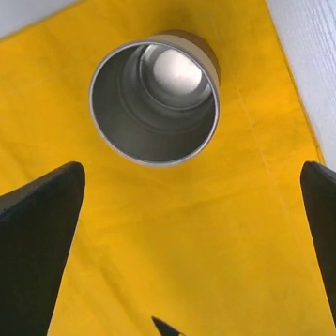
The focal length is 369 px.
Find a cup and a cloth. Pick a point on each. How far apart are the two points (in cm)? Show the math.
Cup: pixel (153, 101), depth ≈ 30.1 cm
Cloth: pixel (88, 255), depth ≈ 36.7 cm
Gap in the image plane ≈ 16.8 cm
Depth gap = 36.7 - 30.1 = 6.6 cm
Distance = sqrt(gap in the image plane^2 + depth gap^2) = sqrt(16.8^2 + 6.6^2) = 18.0 cm
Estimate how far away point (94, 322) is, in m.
0.400
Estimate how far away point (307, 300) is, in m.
0.354
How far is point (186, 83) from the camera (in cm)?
29.2
